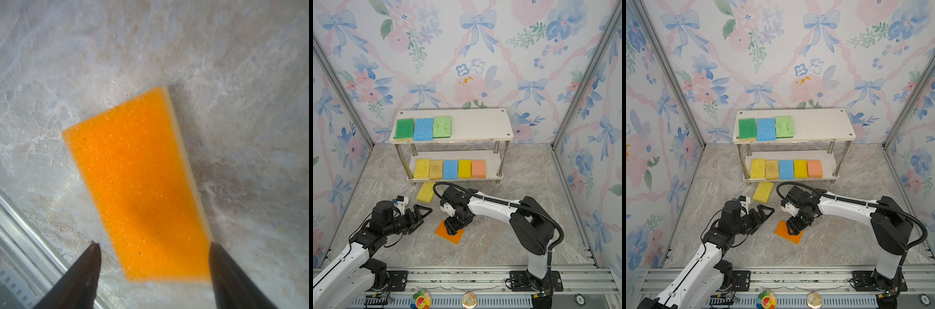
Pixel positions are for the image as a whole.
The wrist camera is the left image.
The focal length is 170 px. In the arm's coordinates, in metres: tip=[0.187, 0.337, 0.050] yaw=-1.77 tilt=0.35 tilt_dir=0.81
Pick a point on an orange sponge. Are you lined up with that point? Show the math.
Orange sponge: at (134, 174)
Spot straight below the gripper: (160, 230)
Error right in the picture ≈ -0.016 m
Error up in the picture ≈ 0.035 m
Picture right, in the arm's axes = (cos(yaw), sin(yaw)) = (cos(-1.77), sin(-1.77)) = (-0.198, -0.980)
Picture up, in the arm's axes = (-sin(yaw), cos(yaw)) = (0.980, -0.198)
Move = error right · picture right + error up · picture up = -0.016 · (-0.198, -0.980) + 0.035 · (0.980, -0.198) = (0.037, 0.009) m
Goal = tip + move = (0.187, 0.337) + (0.037, 0.009) = (0.224, 0.346) m
Distance to move = √(0.037² + 0.009²) = 0.038 m
Lined up (within 0.02 m)? 0.038 ≥ 0.02, so no
